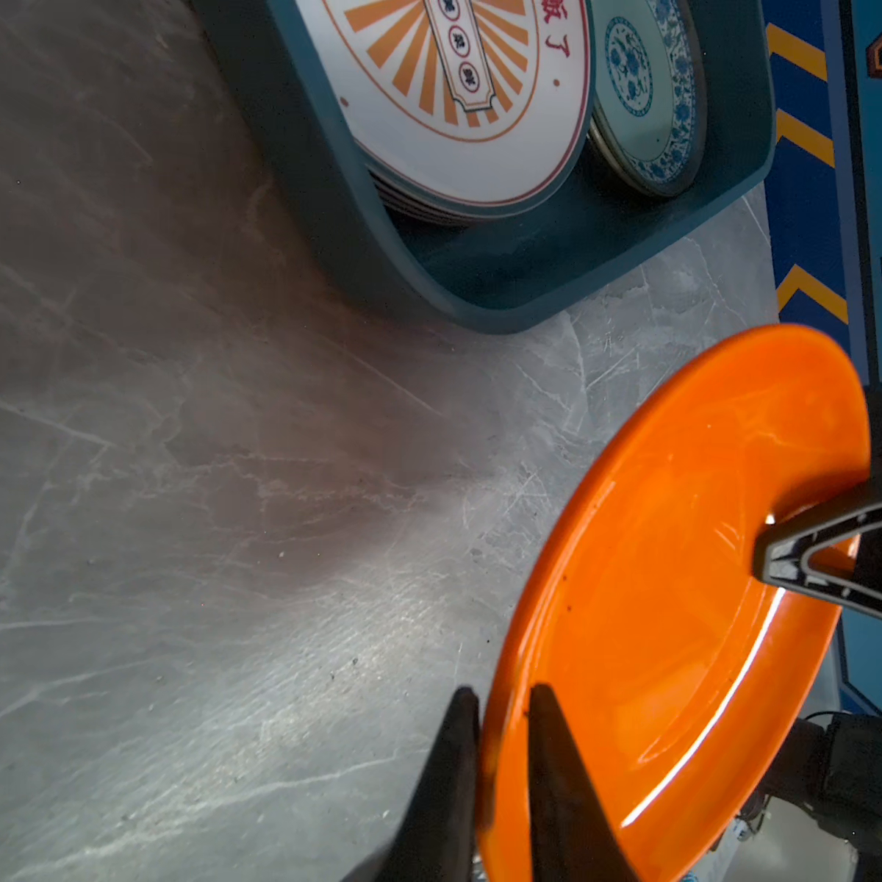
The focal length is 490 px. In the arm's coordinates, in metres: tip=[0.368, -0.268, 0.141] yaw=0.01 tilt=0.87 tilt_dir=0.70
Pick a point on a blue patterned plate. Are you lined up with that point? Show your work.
Blue patterned plate: pixel (649, 96)
Spot straight below the gripper: (271, 589)
Error right in the picture ≈ 0.230 m
Error up in the picture ≈ 0.274 m
Picture right, in the arm's axes = (cos(yaw), sin(yaw)) = (cos(0.01), sin(0.01)) = (1.000, 0.010)
Picture up, in the arm's axes = (-sin(yaw), cos(yaw)) = (-0.010, 1.000)
Move = error right · picture right + error up · picture up = 0.230 · (1.000, 0.010) + 0.274 · (-0.010, 1.000) = (0.227, 0.276) m
New position = tip + move = (0.368, -0.268) + (0.227, 0.276) = (0.595, 0.008) m
Length of the move = √(0.227² + 0.276²) = 0.357 m
Lined up (within 0.02 m)? 0.357 ≥ 0.02, so no
